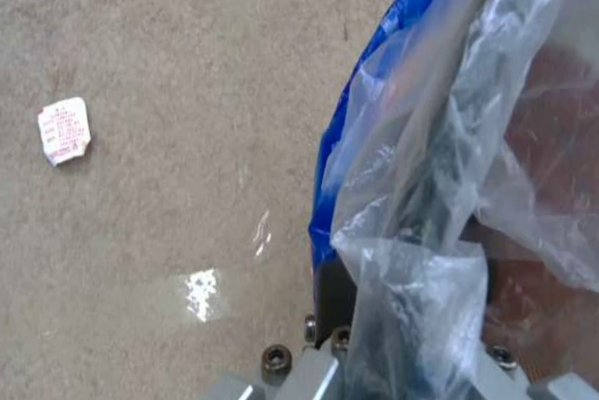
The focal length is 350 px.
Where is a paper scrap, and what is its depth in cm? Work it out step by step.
Pixel: (64, 130)
Endpoints: (40, 136), (89, 127)
Apparent size = sqrt((89 - 40)^2 + (136 - 127)^2) = 50 px
Actual size ≈ 4.9 cm
Depth = focal length * actual size / apparent size = 350 * 4.9 / 50 = 34.3 cm
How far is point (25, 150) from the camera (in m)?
0.36
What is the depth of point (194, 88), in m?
0.38
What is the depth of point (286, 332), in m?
0.39
